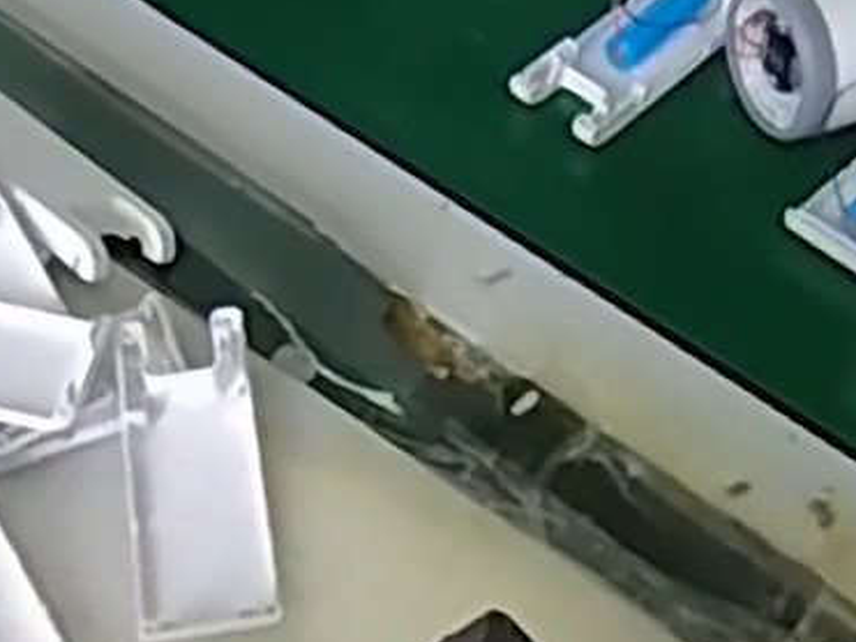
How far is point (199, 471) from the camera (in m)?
0.451
